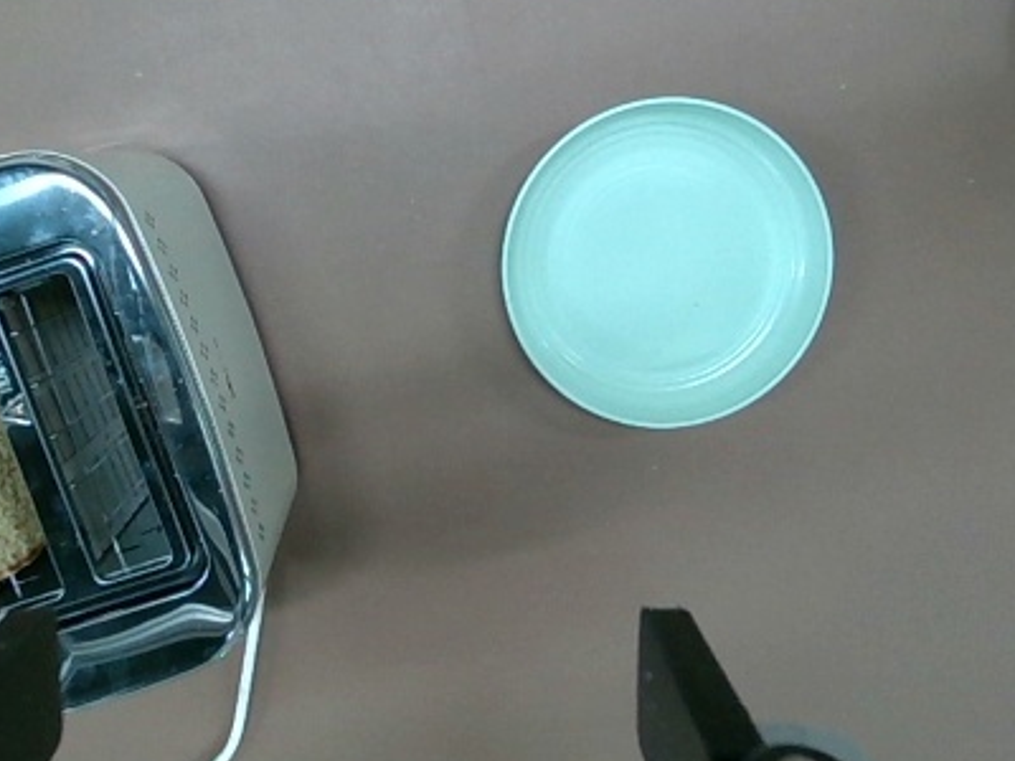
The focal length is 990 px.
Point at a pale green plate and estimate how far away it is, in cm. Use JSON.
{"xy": [668, 252], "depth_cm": 60.1}
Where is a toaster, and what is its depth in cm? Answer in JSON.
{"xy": [82, 272], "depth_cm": 42.3}
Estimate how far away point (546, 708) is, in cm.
64.1
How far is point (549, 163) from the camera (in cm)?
58.2
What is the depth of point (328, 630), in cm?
63.3
